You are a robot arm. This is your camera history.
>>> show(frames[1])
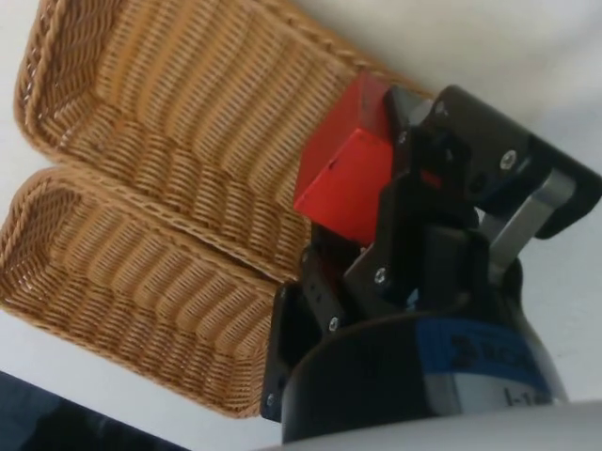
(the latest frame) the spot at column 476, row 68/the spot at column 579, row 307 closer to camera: the spot at column 476, row 68
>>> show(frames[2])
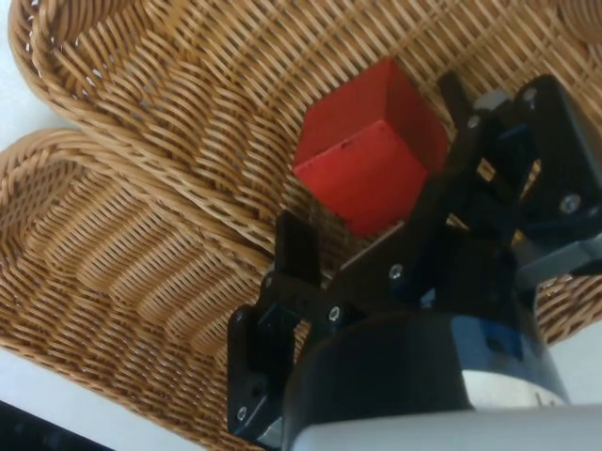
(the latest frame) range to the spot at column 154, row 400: 421 millimetres
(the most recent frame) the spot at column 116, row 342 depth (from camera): 412 millimetres
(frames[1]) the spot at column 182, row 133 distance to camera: 437 millimetres
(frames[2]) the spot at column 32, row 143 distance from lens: 254 millimetres
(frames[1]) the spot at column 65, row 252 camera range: 545 millimetres
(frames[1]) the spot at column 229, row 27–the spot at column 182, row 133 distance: 93 millimetres
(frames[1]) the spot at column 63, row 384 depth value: 715 millimetres
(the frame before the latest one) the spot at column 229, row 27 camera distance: 381 millimetres
